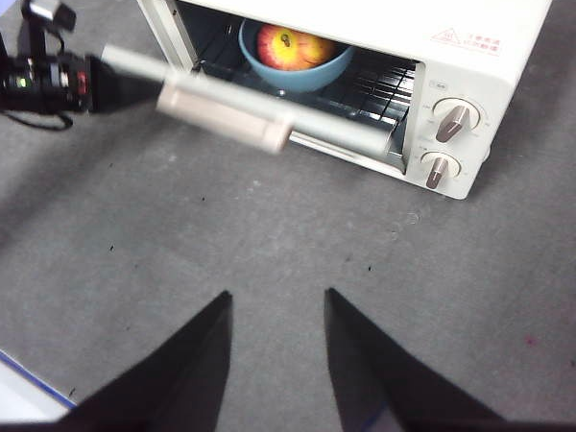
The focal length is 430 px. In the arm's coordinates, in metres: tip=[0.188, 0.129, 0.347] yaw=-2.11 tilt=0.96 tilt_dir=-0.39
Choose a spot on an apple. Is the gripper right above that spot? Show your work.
Apple: pixel (292, 48)
Spot straight below the gripper: (348, 426)
Offset right in the image ≈ -0.018 m
Offset up in the image ≈ 0.311 m
Image right, in the arm's axes = (cos(yaw), sin(yaw)) = (cos(-2.11), sin(-2.11)) = (-0.513, -0.858)
Image up, in the arm's axes = (-sin(yaw), cos(yaw)) = (0.858, -0.513)
Move = offset right * image right + offset up * image up = -0.018 * (-0.513, -0.858) + 0.311 * (0.858, -0.513) = (0.276, -0.144) m
New position = tip + move = (0.188, 0.129) + (0.276, -0.144) = (0.464, -0.015) m
Distance to move = sqrt(0.276^2 + (-0.144)^2) = 0.311 m
Lined up (within 0.02 m)? 0.311 >= 0.02, so no
